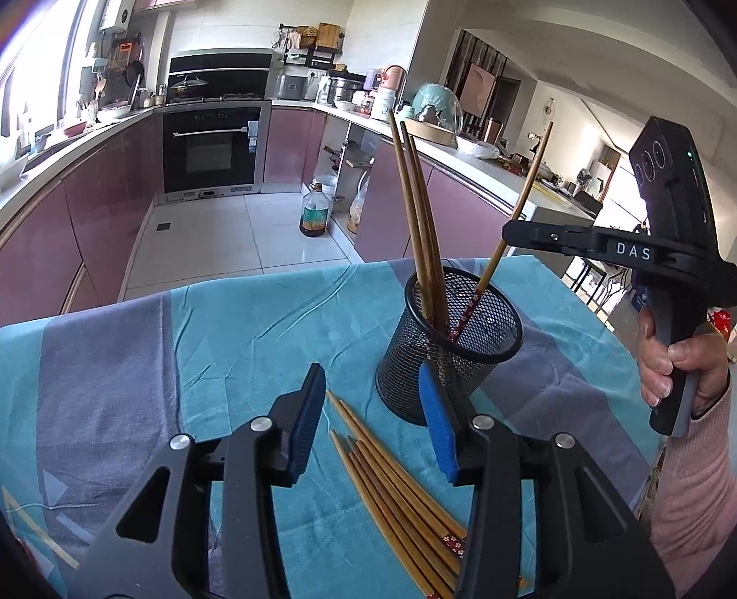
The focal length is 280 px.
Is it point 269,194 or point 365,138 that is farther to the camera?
point 269,194

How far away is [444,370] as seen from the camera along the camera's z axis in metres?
0.172

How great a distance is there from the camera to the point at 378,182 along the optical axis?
128.3 centimetres

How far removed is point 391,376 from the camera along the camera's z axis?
0.212m

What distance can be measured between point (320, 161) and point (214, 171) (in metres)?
0.867

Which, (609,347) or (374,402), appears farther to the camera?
(609,347)

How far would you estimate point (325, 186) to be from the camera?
6.009 ft

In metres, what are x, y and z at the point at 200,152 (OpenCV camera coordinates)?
(-1.309, -1.105, 1.673)

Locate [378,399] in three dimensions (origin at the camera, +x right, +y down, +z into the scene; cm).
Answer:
(0.6, 8.6, 22.8)

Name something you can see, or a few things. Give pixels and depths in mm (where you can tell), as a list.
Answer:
- oil bottle (314,212): 1711 mm
- tiled kitchen floor (221,231): 1655 mm
- black mesh cup (449,346)
- cloth-covered table (138,369): 175 mm
- pink sleeve (691,461)

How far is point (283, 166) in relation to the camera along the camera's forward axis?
211.8cm

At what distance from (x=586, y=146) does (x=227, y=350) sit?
709.2cm

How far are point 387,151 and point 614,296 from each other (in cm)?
391.8

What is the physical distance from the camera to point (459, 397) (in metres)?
0.091

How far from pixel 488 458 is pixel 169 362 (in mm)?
240

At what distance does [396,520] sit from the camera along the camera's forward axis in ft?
0.486

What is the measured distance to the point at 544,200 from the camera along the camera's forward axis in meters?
0.748
